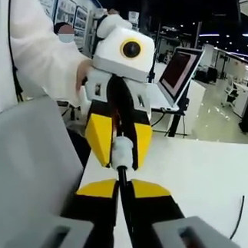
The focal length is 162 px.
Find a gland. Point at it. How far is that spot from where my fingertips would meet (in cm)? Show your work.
Where the fingertips would meet: pixel (130, 182), depth ≈ 12.5 cm
Gland: pixel (121, 150), depth ≈ 13.3 cm
Forward = object depth - fingertip depth = 13.3 - 12.5 = 0.8 cm
Right of the fingertips ≈ -0.8 cm
Down from the fingertips ≈ -2.6 cm
Total distance = √(forward² + right² + down²) = √(0.8² + (-0.8)² + (-2.6)²) = 2.8 cm
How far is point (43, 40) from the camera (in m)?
0.280
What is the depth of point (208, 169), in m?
0.507
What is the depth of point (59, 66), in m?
0.272
